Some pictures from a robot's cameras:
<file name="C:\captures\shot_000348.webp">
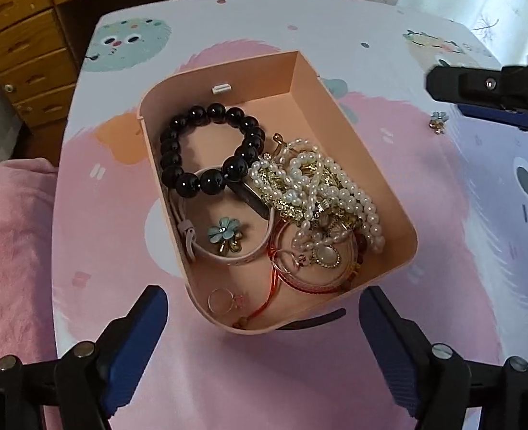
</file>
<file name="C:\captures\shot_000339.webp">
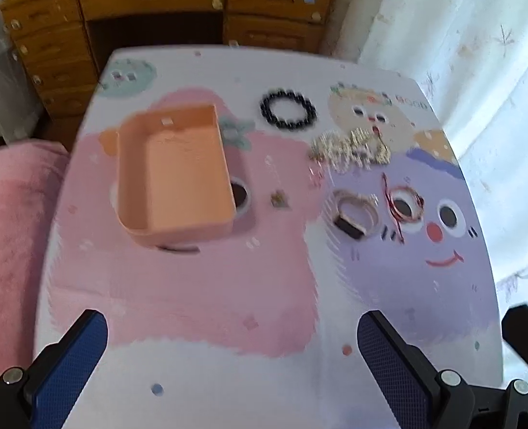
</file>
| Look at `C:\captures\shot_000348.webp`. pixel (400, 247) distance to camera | 166 mm |
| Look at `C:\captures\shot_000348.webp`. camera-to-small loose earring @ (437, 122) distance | 252 mm |
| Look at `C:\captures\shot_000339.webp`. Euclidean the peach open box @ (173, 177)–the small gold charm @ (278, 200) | 139 mm |
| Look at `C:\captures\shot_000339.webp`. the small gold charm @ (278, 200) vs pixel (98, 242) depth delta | 63 mm |
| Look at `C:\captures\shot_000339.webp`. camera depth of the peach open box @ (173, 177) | 373 mm |
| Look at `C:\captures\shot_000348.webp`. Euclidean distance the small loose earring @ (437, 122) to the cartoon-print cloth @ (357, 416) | 269 mm |
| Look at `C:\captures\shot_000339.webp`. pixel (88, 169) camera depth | 364 mm |
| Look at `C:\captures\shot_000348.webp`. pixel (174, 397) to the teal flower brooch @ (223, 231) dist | 110 mm |
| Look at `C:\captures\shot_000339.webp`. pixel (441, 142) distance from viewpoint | 508 mm |
